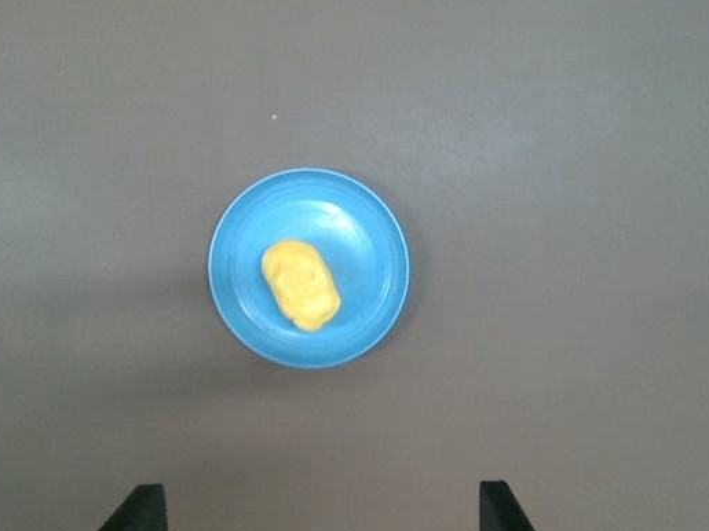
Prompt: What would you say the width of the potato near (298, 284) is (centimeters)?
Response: 5.9cm

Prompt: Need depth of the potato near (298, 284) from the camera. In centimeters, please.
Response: 50.7cm

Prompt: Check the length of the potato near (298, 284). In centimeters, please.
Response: 9.3cm

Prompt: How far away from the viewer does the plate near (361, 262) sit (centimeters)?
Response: 53.7cm

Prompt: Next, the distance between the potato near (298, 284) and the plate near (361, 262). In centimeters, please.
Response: 7.1cm

